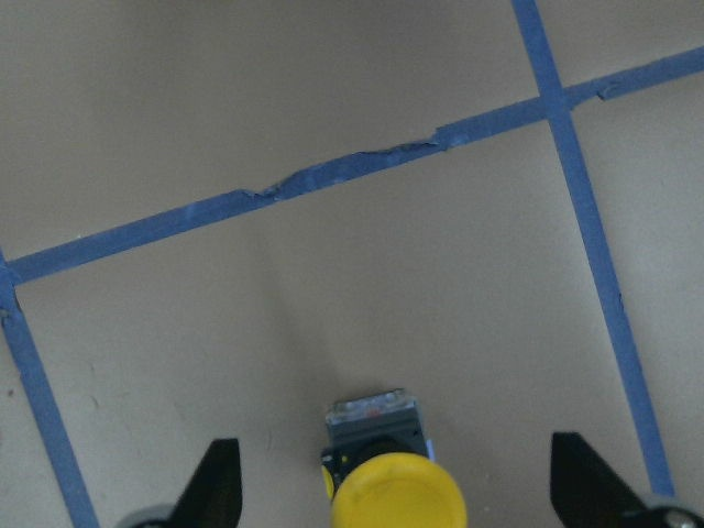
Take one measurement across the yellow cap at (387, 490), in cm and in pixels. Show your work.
Real size: about 3.9 cm
Opposite edges: (338, 490), (459, 490)
Size in the image = 459 - 338 = 121 px
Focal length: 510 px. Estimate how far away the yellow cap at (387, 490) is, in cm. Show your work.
Depth = focal length * real size / size in the image = 510 * 3.9 / 121 = 16.4 cm
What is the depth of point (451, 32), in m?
0.209
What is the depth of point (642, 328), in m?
0.219
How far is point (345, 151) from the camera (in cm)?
21.0
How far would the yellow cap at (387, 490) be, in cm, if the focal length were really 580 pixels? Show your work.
Depth = focal length * real size / size in the image = 580 * 3.9 / 121 = 18.7 cm
